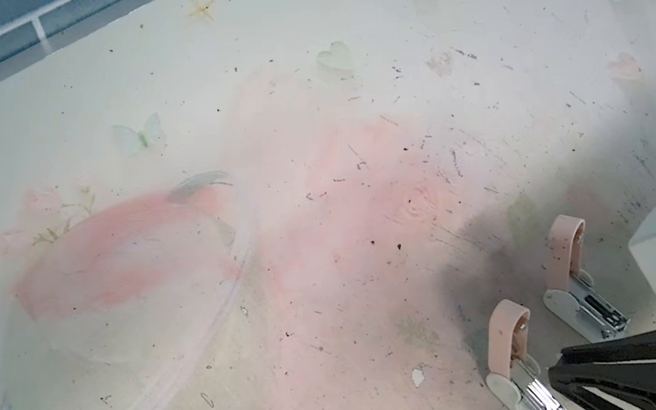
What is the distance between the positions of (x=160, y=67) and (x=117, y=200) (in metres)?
0.13

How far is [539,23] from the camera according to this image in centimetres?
55.6

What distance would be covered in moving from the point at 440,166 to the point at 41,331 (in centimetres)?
34.6

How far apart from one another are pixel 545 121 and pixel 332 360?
1.015 feet

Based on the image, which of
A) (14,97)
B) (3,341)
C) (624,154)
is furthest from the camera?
(624,154)

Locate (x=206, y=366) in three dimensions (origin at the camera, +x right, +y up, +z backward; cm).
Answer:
(-8.8, -10.8, -31.8)

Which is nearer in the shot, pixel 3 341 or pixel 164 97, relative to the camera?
pixel 3 341

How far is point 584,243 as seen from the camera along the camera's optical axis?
1.406 ft

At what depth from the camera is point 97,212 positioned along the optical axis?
36.2cm

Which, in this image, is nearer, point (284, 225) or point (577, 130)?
point (284, 225)

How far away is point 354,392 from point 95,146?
279mm

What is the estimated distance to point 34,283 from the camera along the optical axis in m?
0.33

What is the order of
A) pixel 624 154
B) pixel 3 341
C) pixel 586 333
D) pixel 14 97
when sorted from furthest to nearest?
pixel 624 154, pixel 14 97, pixel 586 333, pixel 3 341

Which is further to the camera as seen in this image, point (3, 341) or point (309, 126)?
point (309, 126)

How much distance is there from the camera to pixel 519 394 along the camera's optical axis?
13.01 inches

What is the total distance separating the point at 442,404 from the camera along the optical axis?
1.099ft

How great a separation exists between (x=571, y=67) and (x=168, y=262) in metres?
0.44

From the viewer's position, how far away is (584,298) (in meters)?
0.38

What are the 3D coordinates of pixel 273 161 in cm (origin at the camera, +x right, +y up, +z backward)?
(-4.9, 3.1, -41.4)

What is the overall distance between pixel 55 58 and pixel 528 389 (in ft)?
1.52

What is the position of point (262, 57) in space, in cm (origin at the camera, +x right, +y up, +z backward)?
(-6.5, 12.3, -46.9)

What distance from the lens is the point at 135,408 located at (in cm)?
29.4

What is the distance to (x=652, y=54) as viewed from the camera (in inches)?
22.21
